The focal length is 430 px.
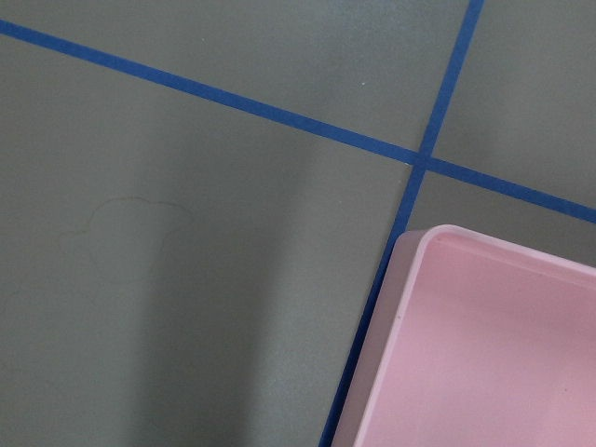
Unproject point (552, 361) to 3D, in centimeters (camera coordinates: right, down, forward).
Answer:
(19.2, 10.6, 32.5)

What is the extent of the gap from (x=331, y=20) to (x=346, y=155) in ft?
0.33

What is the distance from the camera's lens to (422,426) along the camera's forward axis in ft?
1.08

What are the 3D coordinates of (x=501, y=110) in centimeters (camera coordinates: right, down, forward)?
(15.0, -8.3, 31.9)

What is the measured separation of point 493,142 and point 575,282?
0.12 meters

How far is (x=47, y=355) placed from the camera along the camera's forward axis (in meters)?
0.34

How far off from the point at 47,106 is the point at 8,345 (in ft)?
0.63

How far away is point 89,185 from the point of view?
0.33m

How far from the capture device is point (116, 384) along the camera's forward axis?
34.1 cm

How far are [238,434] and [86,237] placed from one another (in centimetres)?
19.6

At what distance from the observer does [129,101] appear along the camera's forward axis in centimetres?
32.9

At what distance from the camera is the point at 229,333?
1.101 ft

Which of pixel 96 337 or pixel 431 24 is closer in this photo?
pixel 431 24

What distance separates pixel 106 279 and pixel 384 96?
25.6 cm

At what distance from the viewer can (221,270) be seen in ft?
1.09

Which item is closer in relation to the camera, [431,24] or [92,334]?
[431,24]

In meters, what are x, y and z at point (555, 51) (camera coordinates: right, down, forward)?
(0.189, -0.126, 0.316)

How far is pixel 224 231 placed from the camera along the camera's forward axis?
33.2cm

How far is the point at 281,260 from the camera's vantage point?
1.086 feet

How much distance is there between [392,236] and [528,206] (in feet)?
0.34
